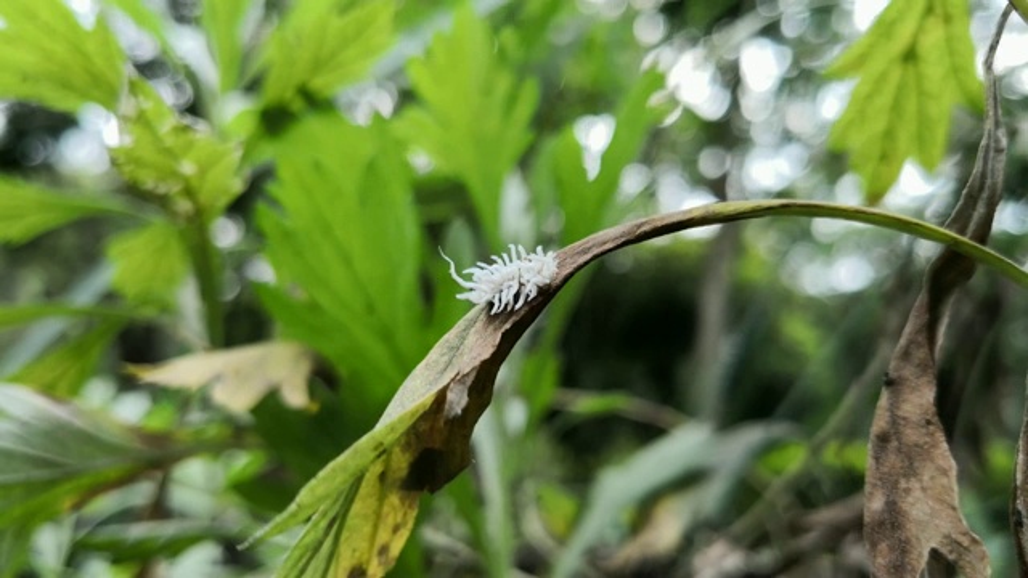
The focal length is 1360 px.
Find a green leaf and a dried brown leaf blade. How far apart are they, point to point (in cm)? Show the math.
Green leaf: at (347, 251), depth ≈ 19.6 cm
Dried brown leaf blade: at (240, 374), depth ≈ 19.2 cm
Difference across the image ≈ 2.3 cm
Depth difference = 19.6 - 19.2 = 0.4 cm
Straight-line distance = √(difference across the image² + depth difference²) = √(2.3² + 0.4²) = 2.3 cm
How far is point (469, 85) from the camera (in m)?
0.216
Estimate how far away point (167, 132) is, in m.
0.198
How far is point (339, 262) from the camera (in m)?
0.196
